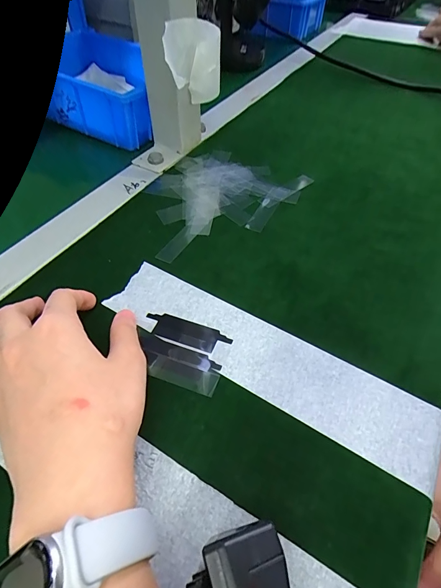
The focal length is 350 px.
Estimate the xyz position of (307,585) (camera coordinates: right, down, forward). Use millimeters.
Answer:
(39, 131, 157)

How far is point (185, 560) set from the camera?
6.43 inches

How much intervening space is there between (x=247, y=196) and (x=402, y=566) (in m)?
0.30

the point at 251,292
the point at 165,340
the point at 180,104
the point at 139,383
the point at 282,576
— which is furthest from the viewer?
the point at 180,104

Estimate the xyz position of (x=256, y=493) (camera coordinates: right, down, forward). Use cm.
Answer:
(1.9, 10.3, 18.0)

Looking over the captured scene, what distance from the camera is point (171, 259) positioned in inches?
11.39

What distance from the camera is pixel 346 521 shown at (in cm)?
17.3

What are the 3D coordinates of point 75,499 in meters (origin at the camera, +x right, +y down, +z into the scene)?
(-0.052, 0.073, 0.125)

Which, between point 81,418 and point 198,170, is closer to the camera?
point 81,418

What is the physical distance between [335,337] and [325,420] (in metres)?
0.06

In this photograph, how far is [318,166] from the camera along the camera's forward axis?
388 mm

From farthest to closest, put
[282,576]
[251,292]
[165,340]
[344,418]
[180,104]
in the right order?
[180,104]
[251,292]
[165,340]
[344,418]
[282,576]

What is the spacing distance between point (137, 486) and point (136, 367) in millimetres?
62

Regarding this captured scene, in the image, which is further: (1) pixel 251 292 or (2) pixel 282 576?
(1) pixel 251 292

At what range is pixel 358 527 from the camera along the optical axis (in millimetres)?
171

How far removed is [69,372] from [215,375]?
0.298 ft

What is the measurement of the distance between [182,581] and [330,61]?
74.5cm

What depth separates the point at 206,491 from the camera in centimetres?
18.2

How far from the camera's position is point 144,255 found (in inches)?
11.55

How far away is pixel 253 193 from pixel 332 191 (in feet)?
0.27

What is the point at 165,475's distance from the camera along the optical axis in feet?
0.61

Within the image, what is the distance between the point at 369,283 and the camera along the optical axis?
274mm

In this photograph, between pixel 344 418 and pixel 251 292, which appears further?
pixel 251 292
